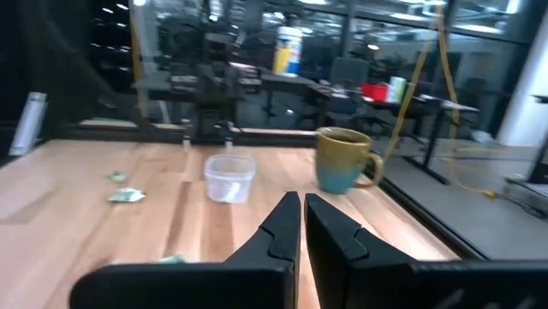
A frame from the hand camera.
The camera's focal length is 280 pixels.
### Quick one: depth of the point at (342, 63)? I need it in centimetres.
Approx. 292.3 centimetres.

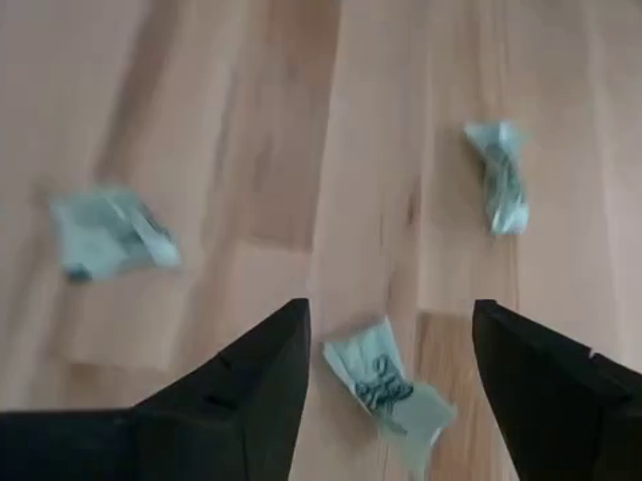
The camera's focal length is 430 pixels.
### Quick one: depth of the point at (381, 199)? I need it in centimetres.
Approx. 18.4 centimetres.

